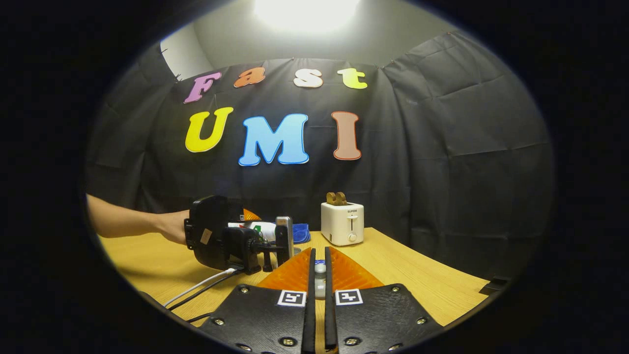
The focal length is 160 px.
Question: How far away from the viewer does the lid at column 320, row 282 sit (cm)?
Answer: 8.4 cm

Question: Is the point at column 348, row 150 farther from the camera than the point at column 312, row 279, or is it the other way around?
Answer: The point at column 348, row 150

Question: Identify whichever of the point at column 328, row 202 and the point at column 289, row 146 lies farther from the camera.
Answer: The point at column 289, row 146

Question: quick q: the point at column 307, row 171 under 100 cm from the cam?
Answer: Yes

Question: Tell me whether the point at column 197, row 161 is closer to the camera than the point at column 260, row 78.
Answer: Yes

